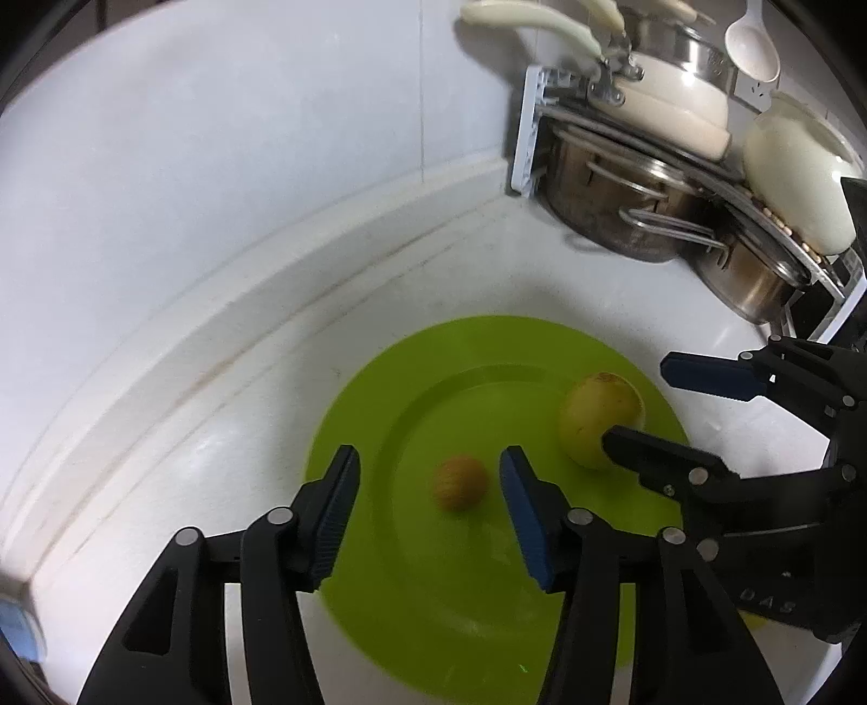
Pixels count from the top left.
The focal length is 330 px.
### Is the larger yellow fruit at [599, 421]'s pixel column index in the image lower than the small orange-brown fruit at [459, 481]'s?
No

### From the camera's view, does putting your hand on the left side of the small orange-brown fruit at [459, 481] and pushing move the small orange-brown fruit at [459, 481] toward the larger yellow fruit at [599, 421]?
Yes

